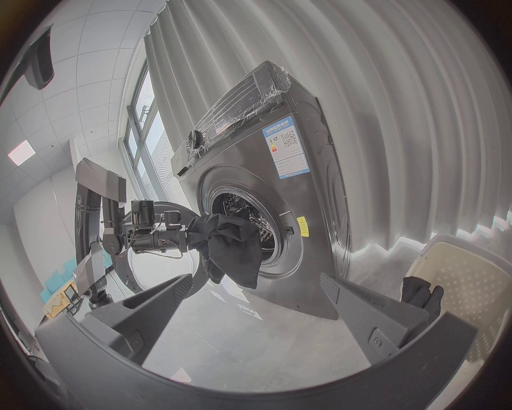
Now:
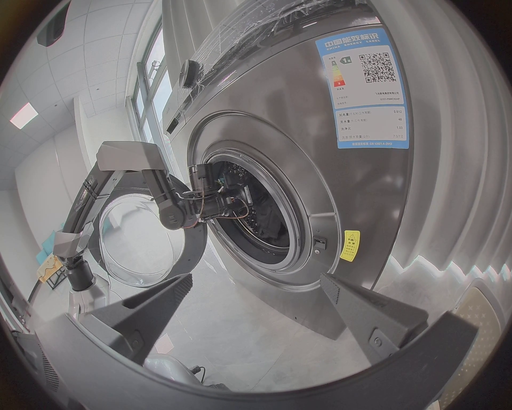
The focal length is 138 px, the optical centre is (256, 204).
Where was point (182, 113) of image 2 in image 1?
[192, 164]
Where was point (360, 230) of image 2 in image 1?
[304, 215]
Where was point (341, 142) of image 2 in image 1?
[280, 175]
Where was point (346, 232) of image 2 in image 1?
[298, 219]
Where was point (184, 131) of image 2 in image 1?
[193, 175]
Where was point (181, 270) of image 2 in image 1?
[198, 281]
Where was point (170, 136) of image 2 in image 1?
[180, 178]
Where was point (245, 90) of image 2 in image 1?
[233, 154]
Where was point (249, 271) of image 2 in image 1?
hidden
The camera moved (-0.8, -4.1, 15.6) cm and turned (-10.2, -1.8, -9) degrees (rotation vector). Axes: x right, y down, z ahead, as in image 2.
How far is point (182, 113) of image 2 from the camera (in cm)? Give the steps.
Same point in image 1: (192, 164)
Lens distortion: too large to triangulate
Depth ≈ 26.4 cm
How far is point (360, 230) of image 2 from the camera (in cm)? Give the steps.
Same point in image 1: (304, 215)
Lens distortion: too large to triangulate
Depth ≈ 13.6 cm
